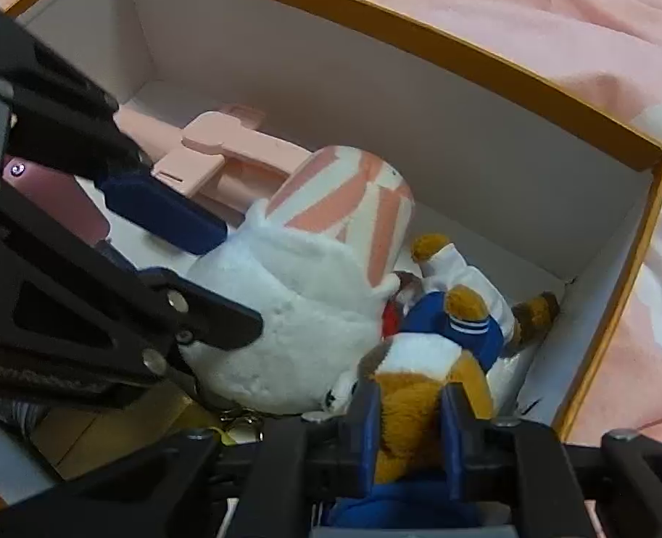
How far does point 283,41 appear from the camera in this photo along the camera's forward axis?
238 millimetres

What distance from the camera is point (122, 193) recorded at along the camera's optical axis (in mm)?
181

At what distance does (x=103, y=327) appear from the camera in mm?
116

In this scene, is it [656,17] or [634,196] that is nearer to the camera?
[634,196]

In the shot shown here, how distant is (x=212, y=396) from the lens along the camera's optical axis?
0.670 ft

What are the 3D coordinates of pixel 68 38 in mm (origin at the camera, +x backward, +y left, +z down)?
(-263, 153, -128)

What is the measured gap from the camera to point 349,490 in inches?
3.56

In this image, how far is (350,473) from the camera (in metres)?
0.090

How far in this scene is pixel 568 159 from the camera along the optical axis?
18.9 centimetres

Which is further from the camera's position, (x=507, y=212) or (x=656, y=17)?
(x=656, y=17)

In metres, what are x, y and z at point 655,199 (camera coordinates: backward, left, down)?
(-0.145, -0.099, -0.022)

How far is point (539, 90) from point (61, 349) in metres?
0.165

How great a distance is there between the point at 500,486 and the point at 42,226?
0.112m

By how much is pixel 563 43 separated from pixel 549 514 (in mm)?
290

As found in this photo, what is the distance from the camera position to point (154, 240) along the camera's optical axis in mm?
277

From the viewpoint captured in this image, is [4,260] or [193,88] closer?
[4,260]

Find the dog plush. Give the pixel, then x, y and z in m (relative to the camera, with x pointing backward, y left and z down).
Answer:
(415,403), at (-0.137, -0.021, 0.035)

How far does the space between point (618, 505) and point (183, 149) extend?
24.4cm
